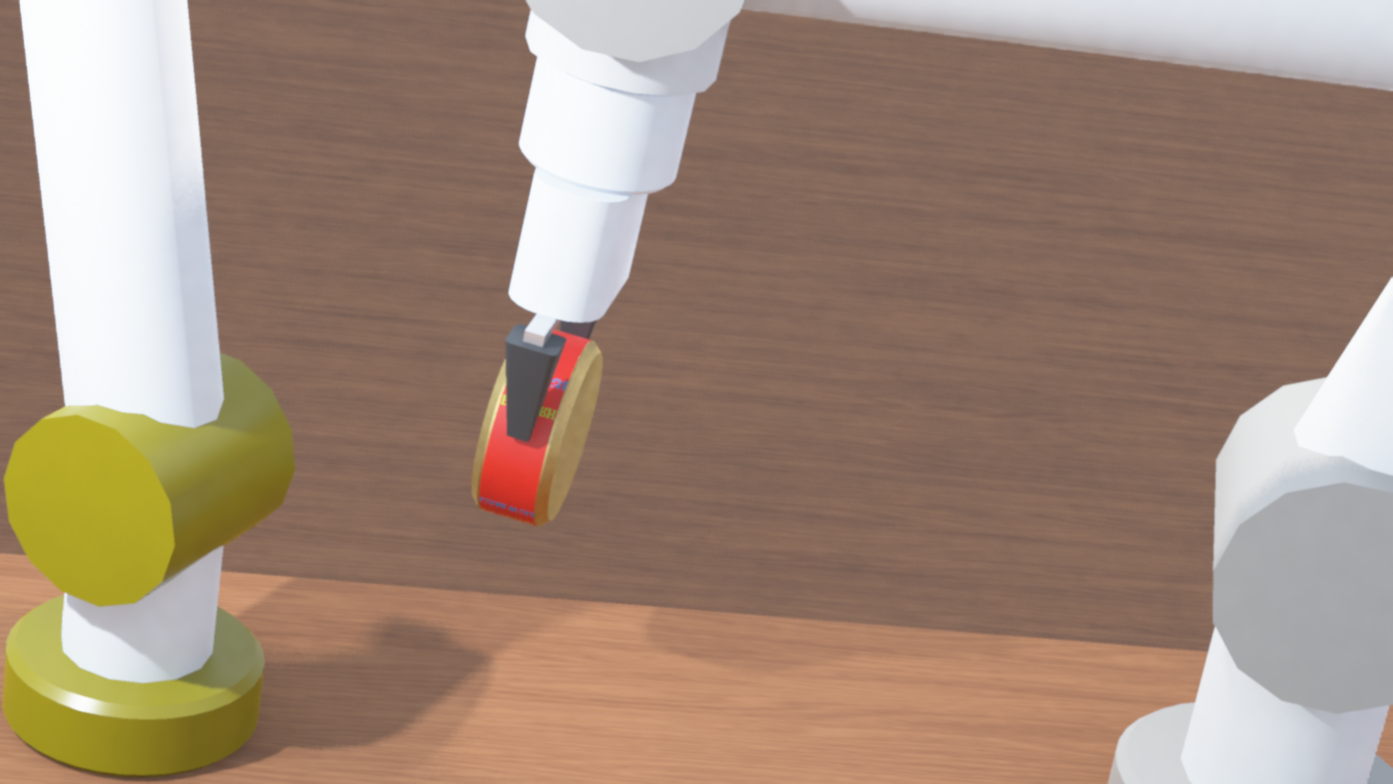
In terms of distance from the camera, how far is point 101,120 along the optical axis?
1.15m

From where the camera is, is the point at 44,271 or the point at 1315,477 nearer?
the point at 1315,477

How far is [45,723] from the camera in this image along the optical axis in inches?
48.43

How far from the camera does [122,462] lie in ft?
3.87

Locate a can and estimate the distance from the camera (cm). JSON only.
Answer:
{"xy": [551, 446], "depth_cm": 126.4}

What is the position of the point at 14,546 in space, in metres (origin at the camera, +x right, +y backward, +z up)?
(-0.729, -3.170, -0.165)

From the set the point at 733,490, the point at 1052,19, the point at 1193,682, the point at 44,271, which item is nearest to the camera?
the point at 1052,19

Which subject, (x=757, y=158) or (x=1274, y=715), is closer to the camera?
(x=1274, y=715)

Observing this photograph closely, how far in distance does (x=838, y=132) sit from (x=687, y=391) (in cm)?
113.5

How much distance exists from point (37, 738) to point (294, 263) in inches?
109.69

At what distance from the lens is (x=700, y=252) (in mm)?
4260

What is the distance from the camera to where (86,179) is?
116.1cm

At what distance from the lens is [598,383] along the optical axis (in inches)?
52.29

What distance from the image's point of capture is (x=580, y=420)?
1305mm

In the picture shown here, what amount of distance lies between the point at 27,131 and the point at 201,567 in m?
3.17

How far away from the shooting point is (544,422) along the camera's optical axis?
4.145 ft

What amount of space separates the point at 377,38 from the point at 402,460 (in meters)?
1.56

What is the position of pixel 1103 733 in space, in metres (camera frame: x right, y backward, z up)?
(0.192, -1.399, -0.161)
